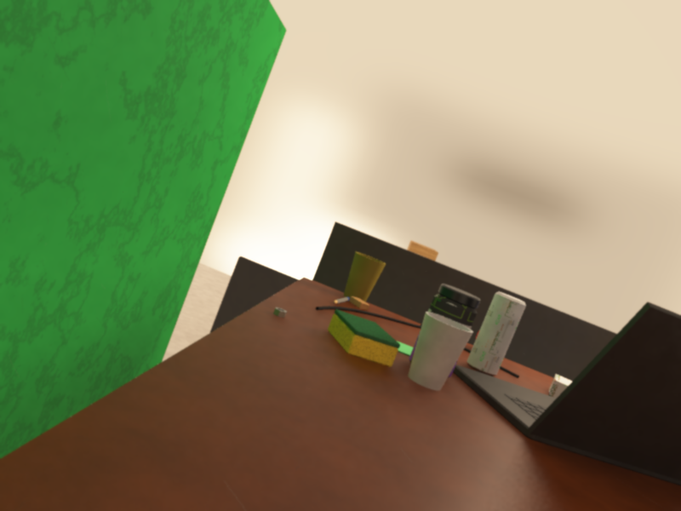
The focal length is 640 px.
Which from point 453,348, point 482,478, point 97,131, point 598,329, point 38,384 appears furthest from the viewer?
point 598,329

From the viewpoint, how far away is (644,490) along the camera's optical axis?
73.3cm

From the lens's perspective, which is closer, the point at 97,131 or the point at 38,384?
the point at 97,131

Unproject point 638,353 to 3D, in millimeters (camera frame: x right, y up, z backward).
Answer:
(318, -104, -686)

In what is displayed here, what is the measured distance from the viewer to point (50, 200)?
2.329 ft

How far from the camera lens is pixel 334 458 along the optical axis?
48.0 cm

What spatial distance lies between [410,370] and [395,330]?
1.014ft

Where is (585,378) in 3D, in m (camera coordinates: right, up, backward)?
(0.269, -0.135, -0.705)

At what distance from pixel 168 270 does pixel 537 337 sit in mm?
959

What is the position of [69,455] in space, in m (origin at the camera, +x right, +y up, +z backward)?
(-0.146, -0.108, -0.346)

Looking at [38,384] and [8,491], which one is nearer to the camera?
[8,491]

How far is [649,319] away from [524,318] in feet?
3.315

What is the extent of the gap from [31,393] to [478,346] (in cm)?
67.4

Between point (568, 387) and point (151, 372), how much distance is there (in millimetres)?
461

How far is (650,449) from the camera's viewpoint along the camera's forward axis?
0.781 meters

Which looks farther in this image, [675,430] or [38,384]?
[38,384]

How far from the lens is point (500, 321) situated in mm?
1050

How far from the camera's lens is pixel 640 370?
70.2 cm

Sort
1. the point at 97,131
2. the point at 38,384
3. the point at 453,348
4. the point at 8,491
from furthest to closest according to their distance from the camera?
1. the point at 38,384
2. the point at 453,348
3. the point at 97,131
4. the point at 8,491

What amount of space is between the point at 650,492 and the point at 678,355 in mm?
170

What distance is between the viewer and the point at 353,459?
0.493 m

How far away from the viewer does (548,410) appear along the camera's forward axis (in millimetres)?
738

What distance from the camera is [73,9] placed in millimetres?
617
